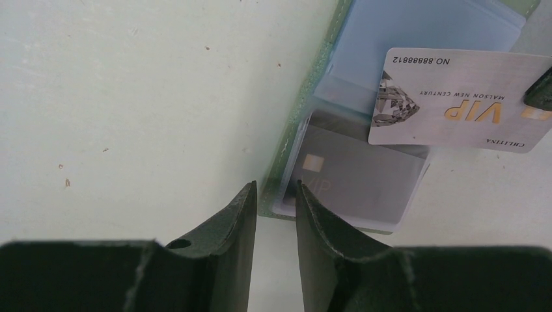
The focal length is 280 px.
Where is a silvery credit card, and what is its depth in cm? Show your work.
Position in the image: (449, 104)
Opposite edges: (378, 95), (523, 103)
Size in the image = sqrt((523 - 378)^2 + (103 - 95)^2) = 145 px
True size ≈ 6.5 cm
Distance = focal length * true size / size in the image = 280 * 6.5 / 145 = 12.6 cm
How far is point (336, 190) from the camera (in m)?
0.159
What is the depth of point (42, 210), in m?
0.133
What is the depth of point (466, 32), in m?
0.139
